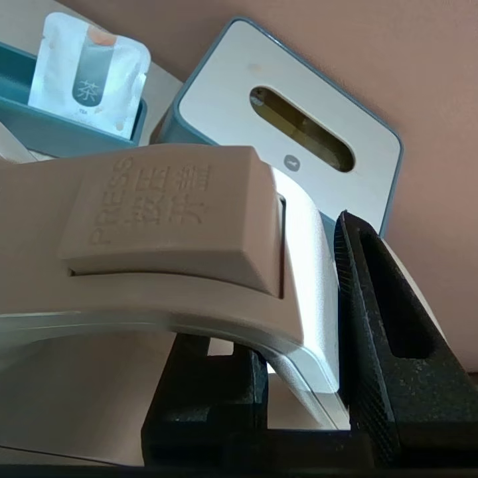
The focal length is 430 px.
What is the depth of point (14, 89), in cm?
29.0
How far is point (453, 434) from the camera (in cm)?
6.7
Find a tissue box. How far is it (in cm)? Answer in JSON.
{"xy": [257, 100], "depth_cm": 28.9}
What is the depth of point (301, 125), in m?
0.30
